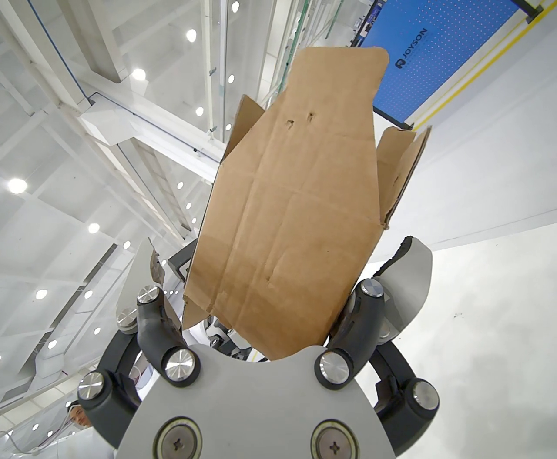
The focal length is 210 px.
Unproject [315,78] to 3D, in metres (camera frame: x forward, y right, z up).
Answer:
(0.104, 0.027, 0.074)

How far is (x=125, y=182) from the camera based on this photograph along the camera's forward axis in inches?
163.87

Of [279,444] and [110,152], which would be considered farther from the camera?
[110,152]

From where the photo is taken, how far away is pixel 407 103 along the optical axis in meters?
2.163

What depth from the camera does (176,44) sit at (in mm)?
3497

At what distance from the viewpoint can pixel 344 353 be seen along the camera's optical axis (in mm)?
63

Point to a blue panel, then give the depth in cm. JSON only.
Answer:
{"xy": [460, 51], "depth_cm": 153.8}

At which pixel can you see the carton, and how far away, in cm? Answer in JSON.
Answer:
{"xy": [286, 209], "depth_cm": 10.7}

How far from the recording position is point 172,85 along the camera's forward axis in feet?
12.388

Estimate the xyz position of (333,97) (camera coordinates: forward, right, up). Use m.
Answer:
(0.099, 0.035, 0.062)

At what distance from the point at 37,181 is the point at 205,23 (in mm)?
3712

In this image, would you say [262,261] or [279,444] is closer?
[279,444]

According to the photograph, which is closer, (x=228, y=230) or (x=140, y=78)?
(x=228, y=230)

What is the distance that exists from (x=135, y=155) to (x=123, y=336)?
477.8cm

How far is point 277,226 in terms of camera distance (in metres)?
0.109

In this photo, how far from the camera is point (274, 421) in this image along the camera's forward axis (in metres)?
0.049

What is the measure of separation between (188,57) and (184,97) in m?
0.703

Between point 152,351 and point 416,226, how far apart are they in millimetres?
1888

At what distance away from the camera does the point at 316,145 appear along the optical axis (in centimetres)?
10.1
